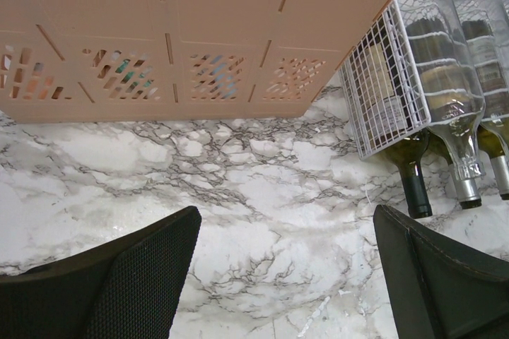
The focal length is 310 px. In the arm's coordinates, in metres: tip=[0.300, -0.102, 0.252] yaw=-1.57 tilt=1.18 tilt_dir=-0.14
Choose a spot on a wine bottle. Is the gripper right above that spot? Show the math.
Wine bottle: at (403, 153)
Going straight down, the gripper lands at: (230, 242)
Offset right in the picture: about 0.211 m
Offset up in the picture: about 0.114 m
Picture right, in the arm's axes = (cos(yaw), sin(yaw)) = (cos(-1.57), sin(-1.57)) = (0.001, -1.000)
Picture up, in the arm's axes = (-sin(yaw), cos(yaw)) = (1.000, 0.001)
Move = offset right * picture right + offset up * picture up = 0.211 * (0.001, -1.000) + 0.114 * (1.000, 0.001) = (0.114, -0.211) m
New position = tip + move = (0.300, -0.102) + (0.114, -0.211) = (0.414, -0.313) m
Distance to move = sqrt(0.114^2 + (-0.211)^2) = 0.240 m
Lined up (within 0.02 m)? 0.240 >= 0.02, so no
